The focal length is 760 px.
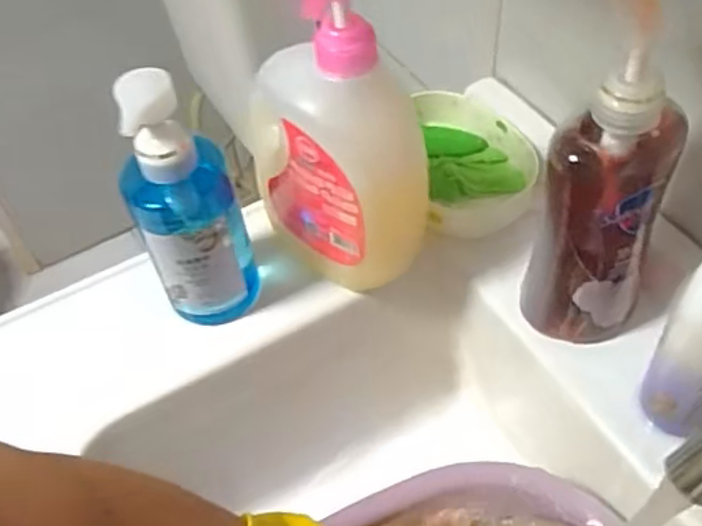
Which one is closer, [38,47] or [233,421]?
[233,421]

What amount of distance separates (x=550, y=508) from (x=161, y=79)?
363 mm

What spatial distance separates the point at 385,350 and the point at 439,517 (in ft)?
0.427

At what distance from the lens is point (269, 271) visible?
1.907 feet

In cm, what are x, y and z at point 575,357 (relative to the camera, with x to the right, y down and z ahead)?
(15.5, 6.5, 52.8)

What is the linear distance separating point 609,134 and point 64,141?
150.3 centimetres

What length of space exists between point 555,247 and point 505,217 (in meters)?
0.116

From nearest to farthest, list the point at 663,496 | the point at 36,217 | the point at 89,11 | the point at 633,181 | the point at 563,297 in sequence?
the point at 663,496, the point at 633,181, the point at 563,297, the point at 89,11, the point at 36,217

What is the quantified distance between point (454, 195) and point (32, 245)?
1.516 meters

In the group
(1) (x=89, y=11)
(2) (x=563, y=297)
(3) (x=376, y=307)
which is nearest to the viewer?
(2) (x=563, y=297)

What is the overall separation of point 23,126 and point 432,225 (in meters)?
1.355

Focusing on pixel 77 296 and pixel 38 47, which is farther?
pixel 38 47

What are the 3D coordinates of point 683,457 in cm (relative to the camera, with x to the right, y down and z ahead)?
(13.0, 7.6, 30.0)

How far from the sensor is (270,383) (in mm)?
540

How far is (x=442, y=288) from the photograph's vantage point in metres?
0.581

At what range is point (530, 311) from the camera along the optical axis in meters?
0.520

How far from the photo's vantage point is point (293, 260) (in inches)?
22.72

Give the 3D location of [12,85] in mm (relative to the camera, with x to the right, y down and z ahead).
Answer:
(-711, -374, 1587)

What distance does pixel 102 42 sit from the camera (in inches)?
58.23

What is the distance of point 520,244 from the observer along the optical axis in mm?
572

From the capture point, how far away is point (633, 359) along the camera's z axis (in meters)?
0.512

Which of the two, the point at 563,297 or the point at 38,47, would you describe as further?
the point at 38,47

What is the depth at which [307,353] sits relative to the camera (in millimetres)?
549
